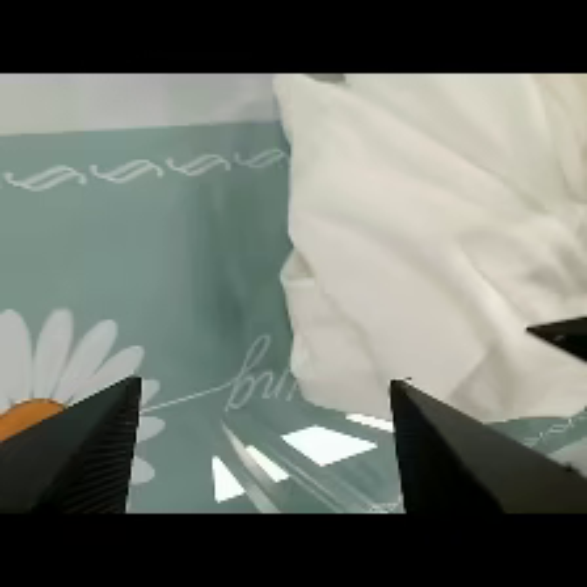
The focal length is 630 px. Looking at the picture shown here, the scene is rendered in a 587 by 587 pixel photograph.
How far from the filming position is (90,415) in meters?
0.100

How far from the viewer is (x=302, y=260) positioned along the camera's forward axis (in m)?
0.337

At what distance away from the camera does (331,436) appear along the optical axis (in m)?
0.365

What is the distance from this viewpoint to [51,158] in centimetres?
26.3

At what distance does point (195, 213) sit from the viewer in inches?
11.80

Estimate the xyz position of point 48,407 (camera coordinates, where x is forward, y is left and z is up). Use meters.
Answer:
(0.277, 0.099, -0.046)

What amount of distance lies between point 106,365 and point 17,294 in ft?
0.167

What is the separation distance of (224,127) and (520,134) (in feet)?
0.689

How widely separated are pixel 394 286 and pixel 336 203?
6.3 centimetres

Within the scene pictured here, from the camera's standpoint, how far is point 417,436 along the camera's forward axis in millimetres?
105

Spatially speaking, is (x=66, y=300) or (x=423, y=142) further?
(x=423, y=142)

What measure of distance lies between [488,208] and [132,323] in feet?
0.765

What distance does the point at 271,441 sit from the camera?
0.344 meters

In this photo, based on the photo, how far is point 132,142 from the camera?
280 mm

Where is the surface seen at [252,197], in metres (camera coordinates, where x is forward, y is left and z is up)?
(0.314, 0.010, 0.053)

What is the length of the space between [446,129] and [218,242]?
16.2cm

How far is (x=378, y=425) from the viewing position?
0.383 m

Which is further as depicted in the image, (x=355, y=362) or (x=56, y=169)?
(x=355, y=362)

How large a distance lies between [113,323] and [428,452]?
0.693 ft

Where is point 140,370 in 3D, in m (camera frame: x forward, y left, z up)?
(0.297, 0.063, -0.032)

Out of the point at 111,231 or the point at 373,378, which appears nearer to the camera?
the point at 111,231
